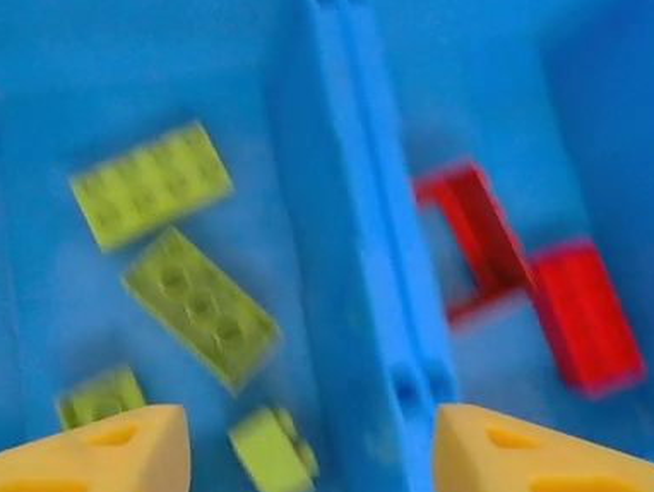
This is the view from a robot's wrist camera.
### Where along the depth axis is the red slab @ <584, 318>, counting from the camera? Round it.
~0.32 m

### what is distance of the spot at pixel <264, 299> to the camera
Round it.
~0.31 m

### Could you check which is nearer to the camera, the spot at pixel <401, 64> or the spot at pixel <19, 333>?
the spot at pixel <19, 333>

